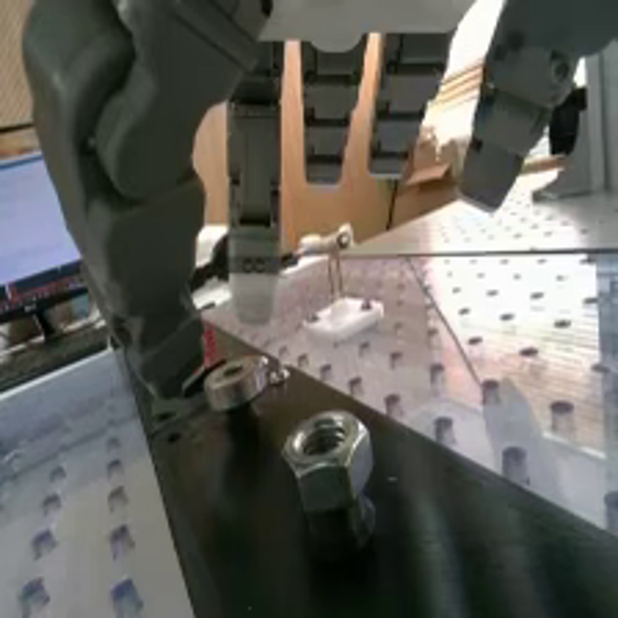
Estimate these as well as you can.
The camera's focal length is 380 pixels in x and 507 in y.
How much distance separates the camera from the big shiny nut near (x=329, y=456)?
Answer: About 79mm.
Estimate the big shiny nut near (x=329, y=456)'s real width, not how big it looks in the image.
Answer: About 17mm.
